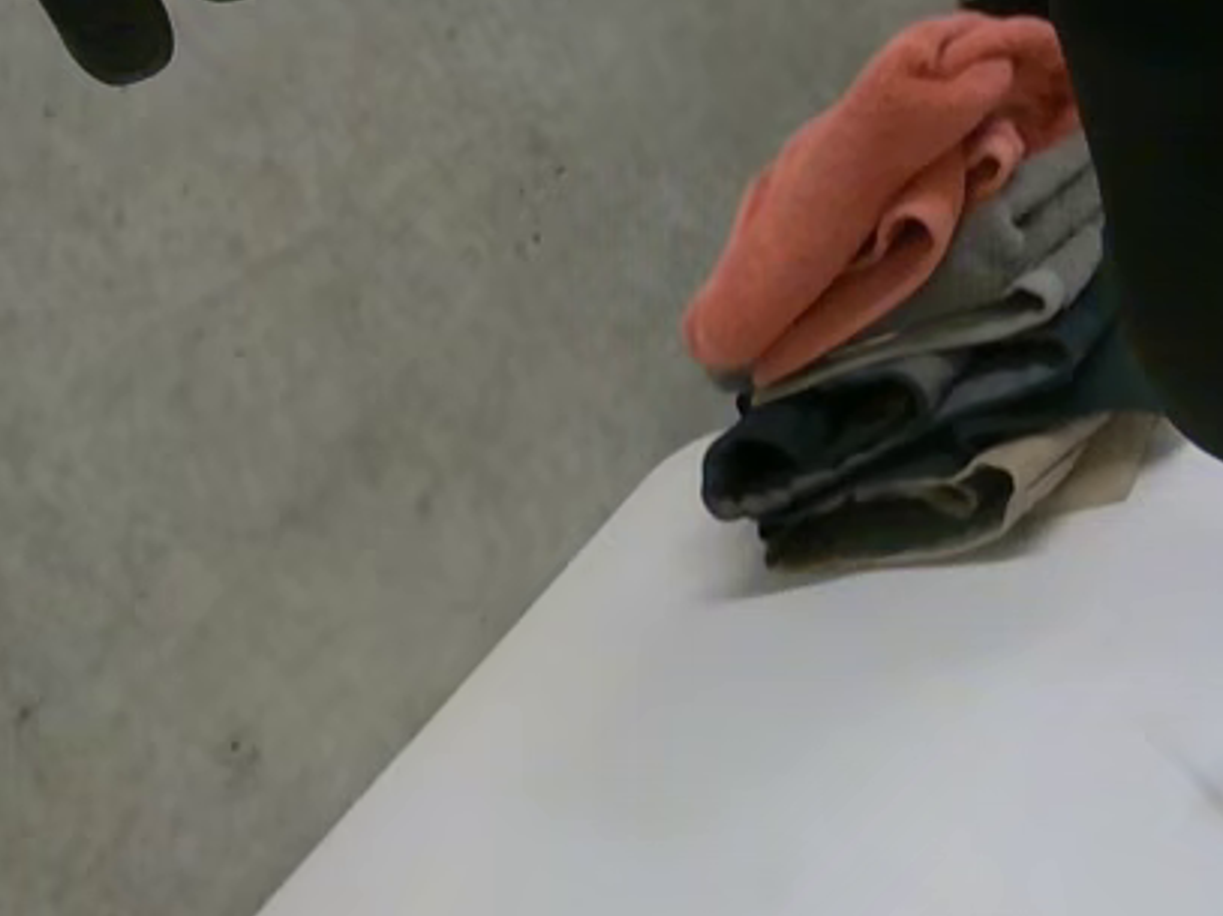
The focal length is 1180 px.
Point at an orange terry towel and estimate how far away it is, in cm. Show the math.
Position in the image: (851, 217)
Edge pixels: (806, 124), (938, 256)
Size in the image = sqrt((938 - 806)**2 + (256 - 124)**2) = 187 px
Physical size ~ 8.8 cm
Depth = focal length * physical size / size in the image = 1180 * 8.8 / 187 = 55.5 cm
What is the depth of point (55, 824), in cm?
59.6
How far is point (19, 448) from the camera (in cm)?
63.7
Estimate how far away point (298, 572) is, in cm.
72.7
